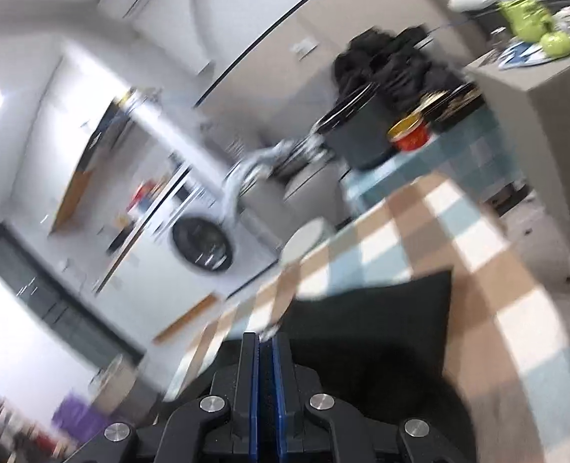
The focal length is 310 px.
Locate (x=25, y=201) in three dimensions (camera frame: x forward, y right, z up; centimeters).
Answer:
(273.8, -314.2, 48.6)

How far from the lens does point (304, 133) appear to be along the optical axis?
244.3 cm

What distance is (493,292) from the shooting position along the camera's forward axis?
0.772 ft

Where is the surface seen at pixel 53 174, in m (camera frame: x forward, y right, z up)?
(2.529, -2.415, 0.685)

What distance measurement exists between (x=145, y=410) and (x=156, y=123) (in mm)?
1961

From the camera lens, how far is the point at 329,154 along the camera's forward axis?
1.660 m

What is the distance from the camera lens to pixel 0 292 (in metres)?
1.522

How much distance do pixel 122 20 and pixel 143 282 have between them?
2740mm

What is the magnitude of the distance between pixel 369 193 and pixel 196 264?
179.3 centimetres

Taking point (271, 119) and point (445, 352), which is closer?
point (445, 352)

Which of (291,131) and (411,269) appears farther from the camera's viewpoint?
(291,131)

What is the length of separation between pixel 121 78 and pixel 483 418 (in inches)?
99.78

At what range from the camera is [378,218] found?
0.508 m

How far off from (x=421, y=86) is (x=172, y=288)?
264.5 centimetres

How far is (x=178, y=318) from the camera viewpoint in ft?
9.802

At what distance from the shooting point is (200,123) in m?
2.159

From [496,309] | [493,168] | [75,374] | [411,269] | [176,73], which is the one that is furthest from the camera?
[176,73]

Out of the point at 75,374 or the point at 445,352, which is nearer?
the point at 445,352

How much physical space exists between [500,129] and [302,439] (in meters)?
0.981

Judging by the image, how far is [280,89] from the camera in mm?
2443

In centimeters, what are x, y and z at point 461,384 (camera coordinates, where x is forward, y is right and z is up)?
(19.5, 14.8, -11.8)

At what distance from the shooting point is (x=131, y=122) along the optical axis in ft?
8.767

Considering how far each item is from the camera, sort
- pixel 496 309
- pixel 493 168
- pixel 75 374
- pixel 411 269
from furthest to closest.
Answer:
pixel 75 374 > pixel 493 168 > pixel 411 269 > pixel 496 309
